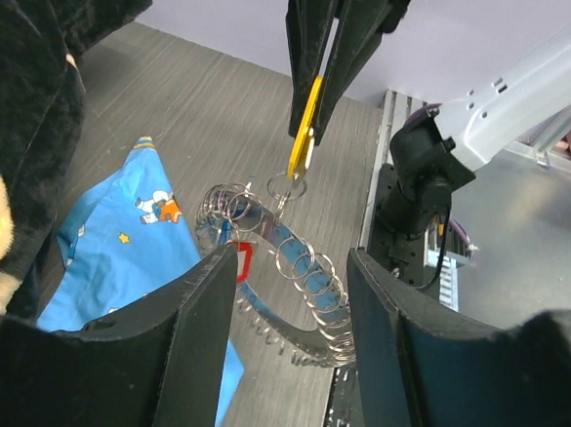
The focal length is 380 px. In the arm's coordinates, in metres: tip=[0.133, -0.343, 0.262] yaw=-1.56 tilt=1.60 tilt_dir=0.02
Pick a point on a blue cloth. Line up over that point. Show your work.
Blue cloth: pixel (125, 242)
Where the gripper would land: (235, 409)
Error right in the picture ≈ -0.125 m
Error up in the picture ≈ 0.134 m
Picture right, in the arm's axes = (cos(yaw), sin(yaw)) = (cos(-1.56), sin(-1.56)) = (0.011, -1.000)
Picture up, in the arm's axes = (-sin(yaw), cos(yaw)) = (1.000, 0.011)
Move = error right × picture right + error up × picture up = -0.125 × (0.011, -1.000) + 0.134 × (1.000, 0.011) = (0.133, 0.126) m
Goal = tip + move = (0.133, -0.343) + (0.133, 0.126) = (0.266, -0.217) m
Distance to move = √(0.133² + 0.126²) = 0.183 m
Already lined up (within 0.02 m)? 0.183 ≥ 0.02, so no
